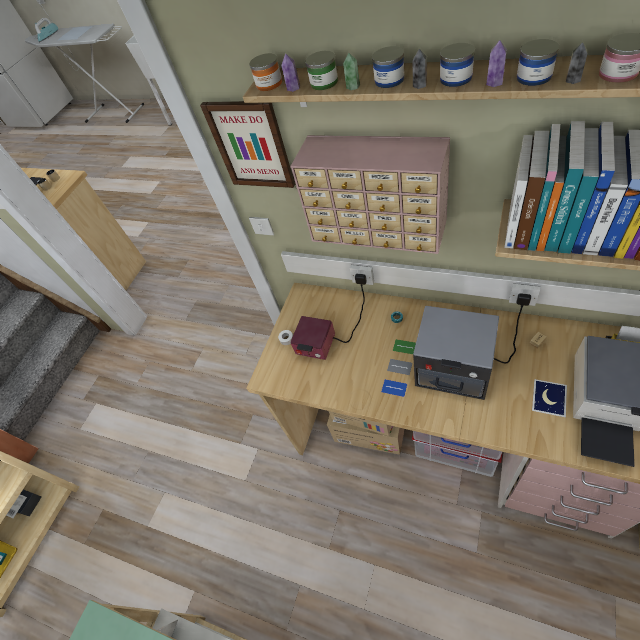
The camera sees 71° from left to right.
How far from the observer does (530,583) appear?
1.91 m

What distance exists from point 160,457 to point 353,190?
2.04 metres

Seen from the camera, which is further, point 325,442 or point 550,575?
point 325,442

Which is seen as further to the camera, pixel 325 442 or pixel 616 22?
pixel 325 442

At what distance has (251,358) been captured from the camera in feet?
9.44

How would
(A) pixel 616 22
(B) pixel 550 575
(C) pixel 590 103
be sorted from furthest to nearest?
1. (B) pixel 550 575
2. (C) pixel 590 103
3. (A) pixel 616 22

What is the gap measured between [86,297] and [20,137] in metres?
3.94

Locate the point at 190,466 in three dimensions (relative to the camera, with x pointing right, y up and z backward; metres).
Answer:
(-0.736, -0.833, -2.523)

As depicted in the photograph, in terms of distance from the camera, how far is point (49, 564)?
2.35 metres

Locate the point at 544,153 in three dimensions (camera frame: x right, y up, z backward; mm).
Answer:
(530, 393, -1049)

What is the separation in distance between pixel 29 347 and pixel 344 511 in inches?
93.46

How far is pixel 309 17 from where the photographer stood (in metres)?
1.08

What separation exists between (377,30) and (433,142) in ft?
1.02

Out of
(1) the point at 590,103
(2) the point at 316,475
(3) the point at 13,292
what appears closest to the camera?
(1) the point at 590,103

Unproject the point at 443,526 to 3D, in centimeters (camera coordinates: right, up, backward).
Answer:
(58.4, -97.6, -209.9)

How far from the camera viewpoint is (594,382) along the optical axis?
1.34 m

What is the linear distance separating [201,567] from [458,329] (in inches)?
69.10

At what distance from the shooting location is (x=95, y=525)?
7.971ft

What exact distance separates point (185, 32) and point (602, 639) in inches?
101.99

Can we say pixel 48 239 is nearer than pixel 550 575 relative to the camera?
No

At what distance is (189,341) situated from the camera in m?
3.06

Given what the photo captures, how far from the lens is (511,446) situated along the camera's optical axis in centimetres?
142.4

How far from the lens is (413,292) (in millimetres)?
1810
